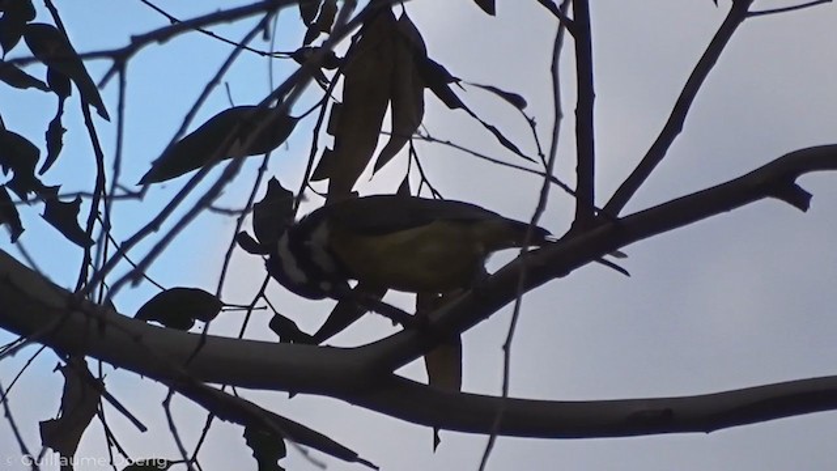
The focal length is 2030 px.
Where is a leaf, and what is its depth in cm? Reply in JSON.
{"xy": [362, 102], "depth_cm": 83.4}
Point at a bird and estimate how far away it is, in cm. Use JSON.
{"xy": [392, 245], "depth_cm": 88.1}
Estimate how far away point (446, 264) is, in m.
0.86
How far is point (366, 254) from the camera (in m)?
0.89
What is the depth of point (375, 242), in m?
0.89
